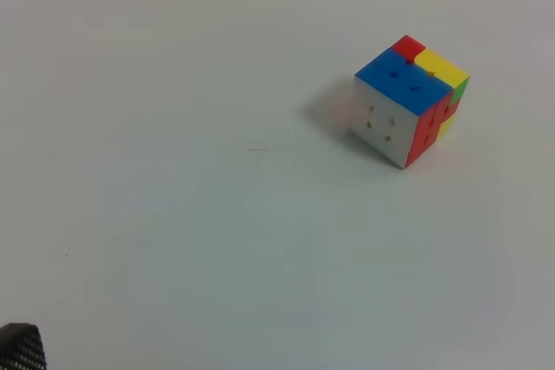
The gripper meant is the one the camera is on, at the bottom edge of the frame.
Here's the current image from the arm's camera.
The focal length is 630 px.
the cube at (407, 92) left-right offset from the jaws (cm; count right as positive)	7.8
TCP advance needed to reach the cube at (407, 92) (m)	0.311
